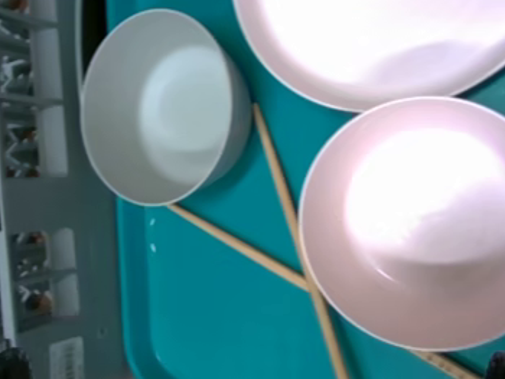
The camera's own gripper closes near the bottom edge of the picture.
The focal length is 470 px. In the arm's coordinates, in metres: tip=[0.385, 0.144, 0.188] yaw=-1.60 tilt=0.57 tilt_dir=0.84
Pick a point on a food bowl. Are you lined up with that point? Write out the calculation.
Food bowl: pixel (435, 222)
Where the gripper would land: (406, 245)
Error right in the image ≈ 0.015 m
Error up in the image ≈ 0.013 m
Image right, in the arm's axes = (cos(yaw), sin(yaw)) = (cos(-1.60), sin(-1.60)) = (-0.029, -1.000)
Image up, in the arm's axes = (-sin(yaw), cos(yaw)) = (1.000, -0.029)
Move = error right × image right + error up × image up = 0.015 × (-0.029, -1.000) + 0.013 × (1.000, -0.029) = (0.013, -0.015) m
Goal = tip + move = (0.385, 0.144) + (0.013, -0.015) = (0.398, 0.129) m
Distance to move = √(0.013² + (-0.015)²) = 0.01985 m
Lined up (within 0.02 m)? 0.01985 < 0.02, so yes
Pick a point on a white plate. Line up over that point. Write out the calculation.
White plate: pixel (380, 25)
Where the gripper would land: (406, 245)
Error right in the image ≈ -0.018 m
Error up in the image ≈ 0.125 m
Image right, in the arm's axes = (cos(yaw), sin(yaw)) = (cos(-1.60), sin(-1.60)) = (-0.029, -1.000)
Image up, in the arm's axes = (-sin(yaw), cos(yaw)) = (1.000, -0.029)
Move = error right × image right + error up × image up = -0.018 × (-0.029, -1.000) + 0.125 × (1.000, -0.029) = (0.126, 0.014) m
Goal = tip + move = (0.385, 0.144) + (0.126, 0.014) = (0.511, 0.158) m
Distance to move = √(0.126² + 0.014²) = 0.127 m
Lined up to begin with (within 0.02 m)? 0.127 ≥ 0.02, so no
